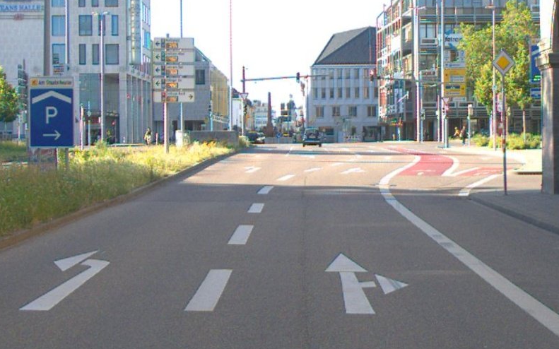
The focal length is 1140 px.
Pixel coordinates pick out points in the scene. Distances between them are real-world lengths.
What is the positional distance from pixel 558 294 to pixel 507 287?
603 mm

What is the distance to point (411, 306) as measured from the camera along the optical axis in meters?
10.1

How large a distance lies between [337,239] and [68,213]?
5239mm

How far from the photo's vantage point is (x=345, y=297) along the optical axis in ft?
35.5

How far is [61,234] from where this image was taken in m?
16.9

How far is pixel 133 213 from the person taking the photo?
21.2 m

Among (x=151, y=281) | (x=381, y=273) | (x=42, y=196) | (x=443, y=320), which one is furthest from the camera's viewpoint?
(x=42, y=196)

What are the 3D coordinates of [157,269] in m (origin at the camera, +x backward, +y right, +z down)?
(-12.93, -1.36, 1.01)

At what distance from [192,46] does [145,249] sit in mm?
36948

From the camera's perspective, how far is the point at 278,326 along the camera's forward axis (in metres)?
9.19

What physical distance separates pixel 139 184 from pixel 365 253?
47.0 ft

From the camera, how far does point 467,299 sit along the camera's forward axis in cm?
1070

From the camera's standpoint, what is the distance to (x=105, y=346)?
27.0 ft

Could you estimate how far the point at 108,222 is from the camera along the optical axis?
19.1 meters

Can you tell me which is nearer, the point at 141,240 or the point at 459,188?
the point at 141,240

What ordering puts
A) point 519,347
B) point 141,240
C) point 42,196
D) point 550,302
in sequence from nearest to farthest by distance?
point 519,347
point 550,302
point 141,240
point 42,196

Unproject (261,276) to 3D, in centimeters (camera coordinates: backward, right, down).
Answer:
(-1232, -18, 104)

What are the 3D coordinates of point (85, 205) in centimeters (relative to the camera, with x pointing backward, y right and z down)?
(-2044, -344, 51)

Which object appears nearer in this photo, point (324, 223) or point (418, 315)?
point (418, 315)

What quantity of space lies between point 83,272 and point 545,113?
16.6 meters

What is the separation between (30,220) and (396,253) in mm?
5578

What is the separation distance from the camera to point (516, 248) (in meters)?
15.4

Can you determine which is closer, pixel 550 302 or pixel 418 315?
pixel 418 315
